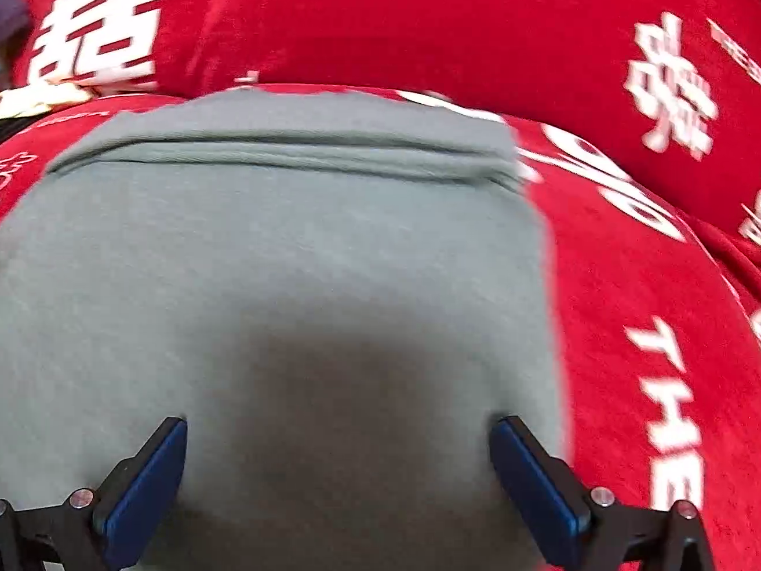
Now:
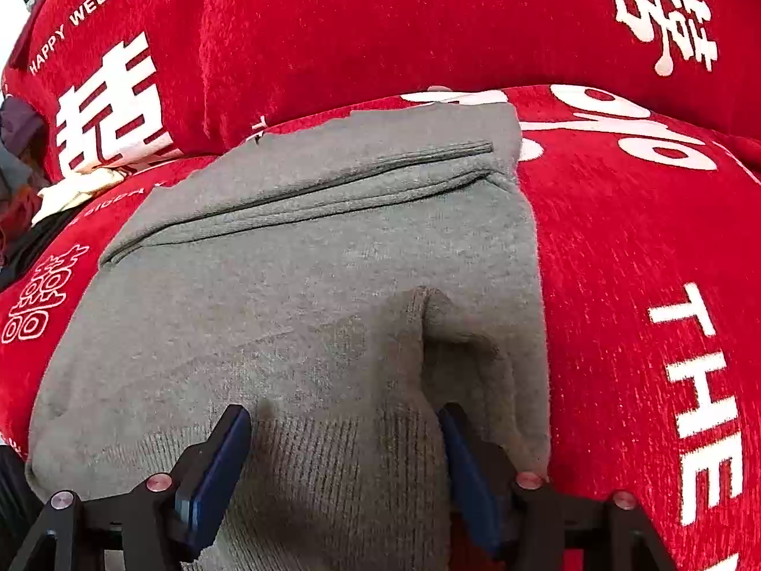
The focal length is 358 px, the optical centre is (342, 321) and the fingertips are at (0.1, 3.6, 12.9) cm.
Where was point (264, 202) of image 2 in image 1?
[258, 140]
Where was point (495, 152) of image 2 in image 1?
[506, 160]
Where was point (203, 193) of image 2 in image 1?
[184, 121]
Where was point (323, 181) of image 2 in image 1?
[328, 137]
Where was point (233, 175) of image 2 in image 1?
[220, 112]
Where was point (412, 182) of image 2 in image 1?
[423, 163]
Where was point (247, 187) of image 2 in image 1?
[241, 123]
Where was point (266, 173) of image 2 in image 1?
[261, 117]
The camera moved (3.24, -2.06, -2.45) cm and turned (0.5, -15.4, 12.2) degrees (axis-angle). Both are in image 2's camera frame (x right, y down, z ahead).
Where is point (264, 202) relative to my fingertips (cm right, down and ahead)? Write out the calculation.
Same point in image 1: (258, 140)
Lens distortion: too large to triangulate
Estimated depth ≈ 23.7 cm
Right of the camera ≈ -5.5 cm
Down from the camera ≈ -8.3 cm
From the fingertips = (right, down, depth) - fingertips = (-5.5, -8.3, 23.7) - (0.1, 3.6, 12.9) = (-5.6, -11.9, 10.8) cm
Is that point where the fingertips would close? no
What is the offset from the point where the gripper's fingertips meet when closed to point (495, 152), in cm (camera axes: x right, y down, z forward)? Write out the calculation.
Same point in image 1: (506, 160)
Lens distortion: significant, but it mostly cancels in the depth
Corrected for the turn = (506, 160) rotated by (-0.5, 15.4, -12.2) degrees = (593, 90)
Disparity in x = 593 - 495 = 98 px
Pixels from centre = 593 - 342 = 251 px
Depth = (focal length × move right - pixels from centre × move ahead) / disparity = (358 × 3.24 - 251 × (-2.45)) / 98 = (1159.92 - (-614.95)) / 98 = 1774.87 / 98 = 18.1 cm
Right of the camera ≈ 9.1 cm
Down from the camera ≈ -9.9 cm
From the fingertips = (right, down, depth) - fingertips = (9.1, -9.9, 18.1) - (0.1, 3.6, 12.9) = (9.0, -13.5, 5.2) cm
Is that point where the fingertips would close? no
